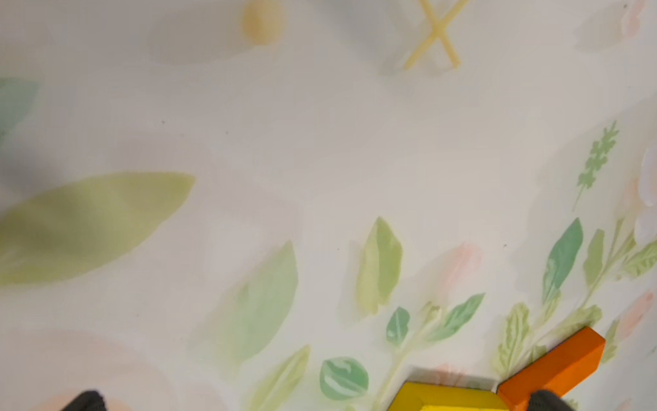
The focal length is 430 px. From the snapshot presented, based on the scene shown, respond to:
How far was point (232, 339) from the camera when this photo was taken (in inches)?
6.08

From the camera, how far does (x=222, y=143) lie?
12.0 centimetres

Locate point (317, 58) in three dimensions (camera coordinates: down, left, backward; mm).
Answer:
(-40, 3, -123)

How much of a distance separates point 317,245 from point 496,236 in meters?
0.099

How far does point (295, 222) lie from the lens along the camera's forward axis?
0.146 meters

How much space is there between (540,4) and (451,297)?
0.408 feet

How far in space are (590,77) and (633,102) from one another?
1.85 inches

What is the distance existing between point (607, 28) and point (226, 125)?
170 mm

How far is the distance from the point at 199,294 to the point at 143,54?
7.1 cm

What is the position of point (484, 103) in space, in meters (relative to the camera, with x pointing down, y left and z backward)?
(-0.037, -0.060, -0.165)

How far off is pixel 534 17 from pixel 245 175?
0.121 m

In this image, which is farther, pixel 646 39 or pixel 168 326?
pixel 646 39

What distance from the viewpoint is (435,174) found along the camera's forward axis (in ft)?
0.553

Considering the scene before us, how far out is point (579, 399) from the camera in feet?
1.204

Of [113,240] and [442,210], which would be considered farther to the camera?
[442,210]

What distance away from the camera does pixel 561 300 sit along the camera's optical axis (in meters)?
0.271

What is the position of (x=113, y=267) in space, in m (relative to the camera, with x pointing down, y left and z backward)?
(0.015, 0.060, -0.121)

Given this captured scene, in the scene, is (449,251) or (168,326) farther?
(449,251)

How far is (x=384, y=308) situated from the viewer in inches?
7.42

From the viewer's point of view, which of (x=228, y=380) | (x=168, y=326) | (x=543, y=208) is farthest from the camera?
(x=543, y=208)

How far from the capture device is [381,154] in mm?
151

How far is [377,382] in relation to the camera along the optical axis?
0.688ft

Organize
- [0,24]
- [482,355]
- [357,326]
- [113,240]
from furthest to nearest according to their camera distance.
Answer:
[482,355] > [357,326] > [113,240] > [0,24]
